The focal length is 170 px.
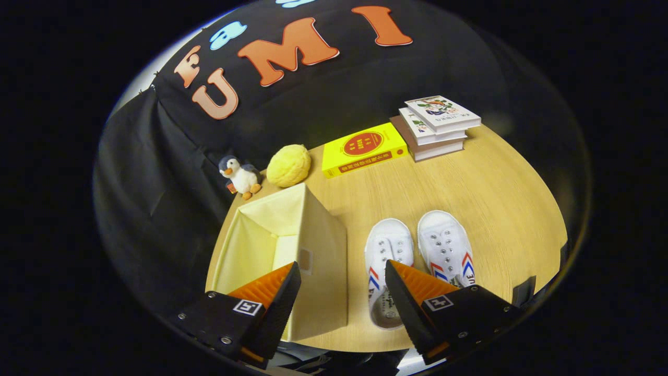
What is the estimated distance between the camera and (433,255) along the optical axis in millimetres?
217

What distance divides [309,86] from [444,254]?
0.77 metres

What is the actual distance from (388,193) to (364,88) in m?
0.53

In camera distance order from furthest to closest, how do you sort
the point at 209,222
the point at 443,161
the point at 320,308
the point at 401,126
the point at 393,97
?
the point at 209,222 > the point at 393,97 > the point at 401,126 > the point at 443,161 > the point at 320,308

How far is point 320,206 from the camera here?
0.29 m

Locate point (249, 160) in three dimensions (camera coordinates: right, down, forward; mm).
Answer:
(-558, -248, 943)

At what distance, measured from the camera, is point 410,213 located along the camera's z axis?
333 millimetres

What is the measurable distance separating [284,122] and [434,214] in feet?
2.51

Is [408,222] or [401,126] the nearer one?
[408,222]

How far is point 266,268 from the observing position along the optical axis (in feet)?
1.14

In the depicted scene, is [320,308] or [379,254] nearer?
[320,308]

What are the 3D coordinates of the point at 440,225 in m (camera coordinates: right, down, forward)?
(0.170, 0.059, 0.250)

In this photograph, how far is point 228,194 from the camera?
1042 millimetres

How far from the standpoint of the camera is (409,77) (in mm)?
491

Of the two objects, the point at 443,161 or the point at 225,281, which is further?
the point at 443,161

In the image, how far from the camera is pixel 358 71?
0.50 m

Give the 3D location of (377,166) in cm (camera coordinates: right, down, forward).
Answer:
(10.9, -9.2, 47.5)

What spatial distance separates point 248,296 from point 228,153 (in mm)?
1104

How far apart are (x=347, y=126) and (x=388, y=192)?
1.627 feet

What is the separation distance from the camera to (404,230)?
27.6cm

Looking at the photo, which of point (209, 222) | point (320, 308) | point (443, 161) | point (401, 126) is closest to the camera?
point (320, 308)

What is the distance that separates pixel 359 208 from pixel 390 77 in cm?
61.1

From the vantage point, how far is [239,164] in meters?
0.64
